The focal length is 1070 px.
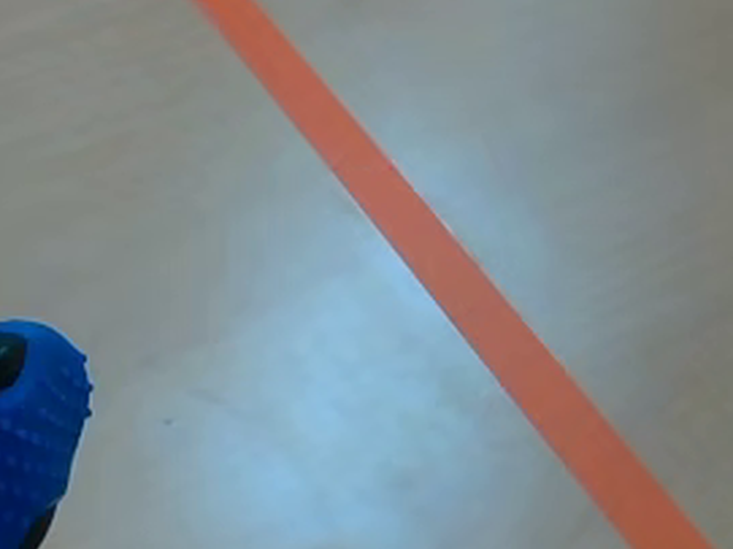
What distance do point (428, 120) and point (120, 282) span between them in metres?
0.12

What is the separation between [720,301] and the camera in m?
0.33

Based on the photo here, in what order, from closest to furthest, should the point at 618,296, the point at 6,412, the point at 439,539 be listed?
the point at 6,412
the point at 439,539
the point at 618,296

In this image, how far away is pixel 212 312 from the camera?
1.054ft

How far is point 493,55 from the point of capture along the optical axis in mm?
390

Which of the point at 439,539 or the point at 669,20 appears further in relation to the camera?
the point at 669,20

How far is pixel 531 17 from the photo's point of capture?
404 mm

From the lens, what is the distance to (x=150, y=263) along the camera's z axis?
0.33m

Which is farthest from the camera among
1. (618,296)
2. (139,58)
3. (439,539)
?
(139,58)

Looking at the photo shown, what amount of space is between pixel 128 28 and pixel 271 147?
0.249 feet

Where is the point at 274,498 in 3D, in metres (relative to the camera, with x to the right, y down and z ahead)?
(-0.025, 0.061, 0.288)

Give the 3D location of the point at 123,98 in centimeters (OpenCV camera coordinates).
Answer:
(-8.3, -6.0, 36.9)

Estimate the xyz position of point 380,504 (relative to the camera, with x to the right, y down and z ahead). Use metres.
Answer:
(0.004, 0.063, 0.289)

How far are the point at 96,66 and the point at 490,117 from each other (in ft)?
0.46

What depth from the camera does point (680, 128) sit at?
1.230 ft

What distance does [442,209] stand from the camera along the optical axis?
34.8 centimetres

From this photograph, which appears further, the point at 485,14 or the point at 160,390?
the point at 485,14

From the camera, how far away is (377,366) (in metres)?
0.31

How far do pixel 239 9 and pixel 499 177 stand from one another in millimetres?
118

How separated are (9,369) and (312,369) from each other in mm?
215

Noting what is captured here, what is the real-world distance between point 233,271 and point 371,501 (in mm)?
86

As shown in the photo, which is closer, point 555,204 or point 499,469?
point 499,469

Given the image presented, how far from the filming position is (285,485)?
291 mm
